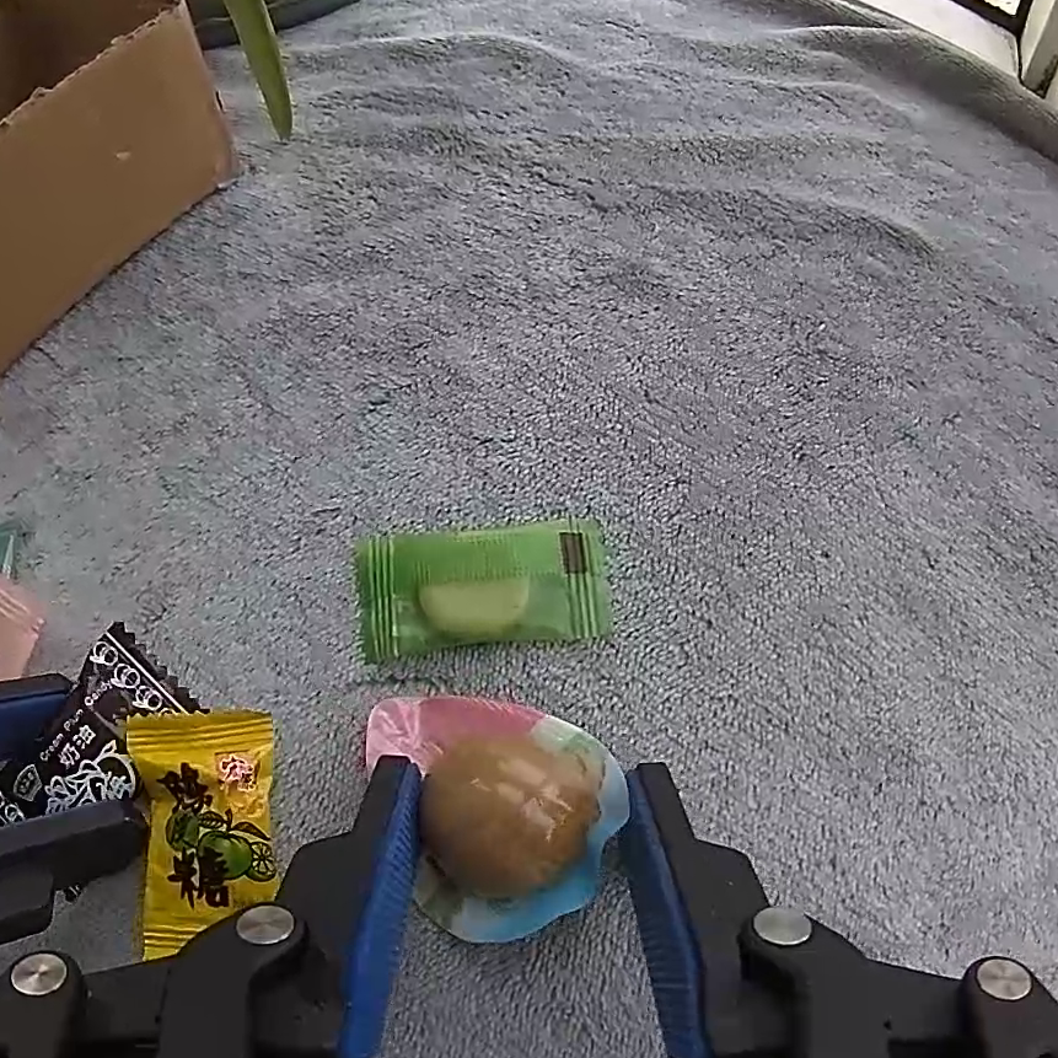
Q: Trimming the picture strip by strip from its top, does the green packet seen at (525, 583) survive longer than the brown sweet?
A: no
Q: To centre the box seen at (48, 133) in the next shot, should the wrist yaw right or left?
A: left
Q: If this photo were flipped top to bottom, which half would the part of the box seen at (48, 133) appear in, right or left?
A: left
